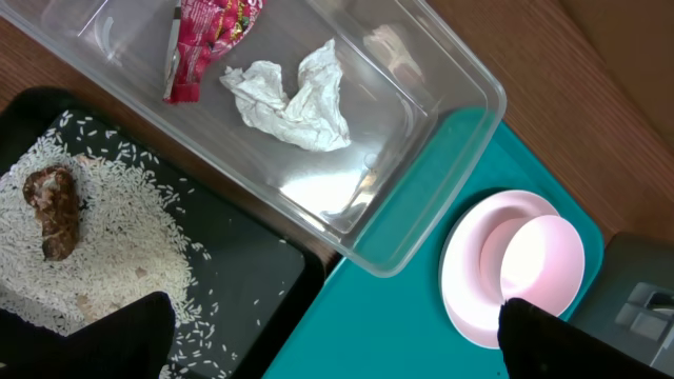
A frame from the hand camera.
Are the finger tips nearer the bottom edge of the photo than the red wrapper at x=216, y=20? Yes.
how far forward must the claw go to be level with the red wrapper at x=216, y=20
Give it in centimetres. 24.0cm ahead.
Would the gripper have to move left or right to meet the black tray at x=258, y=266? Left, no doubt.
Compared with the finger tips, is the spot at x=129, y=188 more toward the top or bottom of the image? The spot at x=129, y=188 is nearer the top of the image than the finger tips.
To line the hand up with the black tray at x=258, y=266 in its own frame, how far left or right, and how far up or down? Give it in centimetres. Move the gripper 7.7cm left and 13.8cm down.
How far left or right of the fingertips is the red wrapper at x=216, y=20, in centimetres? Close to 10.0cm left.
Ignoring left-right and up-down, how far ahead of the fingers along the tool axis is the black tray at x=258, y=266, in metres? Looks like 0.192m.
